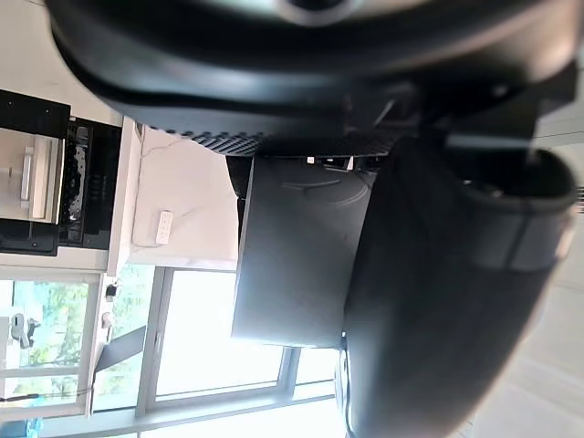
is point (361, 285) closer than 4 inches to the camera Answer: Yes.
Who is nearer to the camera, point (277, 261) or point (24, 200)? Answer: point (277, 261)
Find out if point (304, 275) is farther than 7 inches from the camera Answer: No.
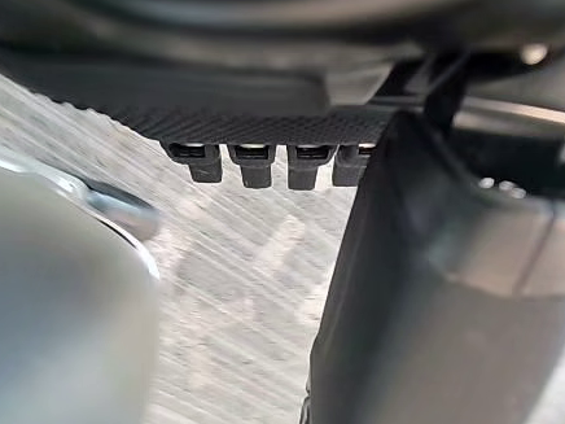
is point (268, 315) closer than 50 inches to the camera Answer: Yes.
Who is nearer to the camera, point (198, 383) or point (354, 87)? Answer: point (354, 87)
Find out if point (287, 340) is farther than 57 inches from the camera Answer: No.
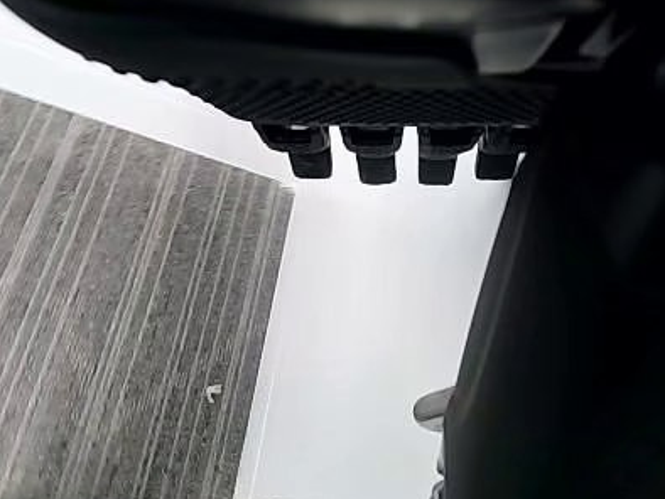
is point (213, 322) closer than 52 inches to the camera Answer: Yes.
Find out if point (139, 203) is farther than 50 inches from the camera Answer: No.
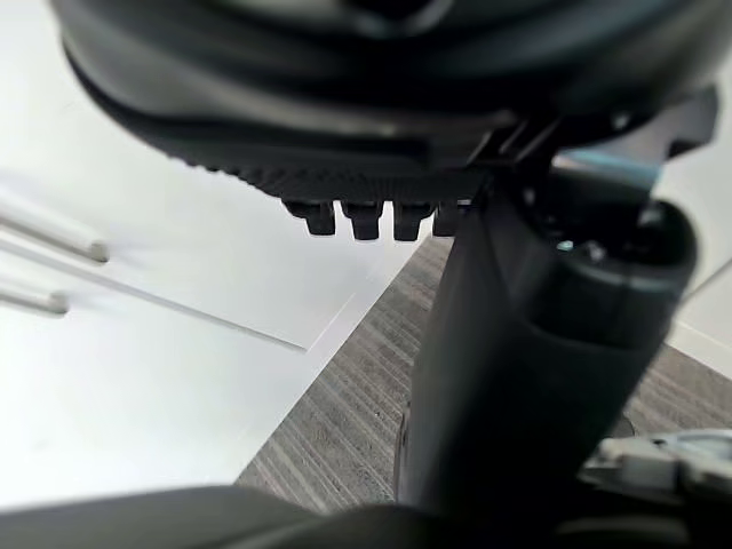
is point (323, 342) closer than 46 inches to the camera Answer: Yes.
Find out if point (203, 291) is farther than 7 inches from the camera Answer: Yes.
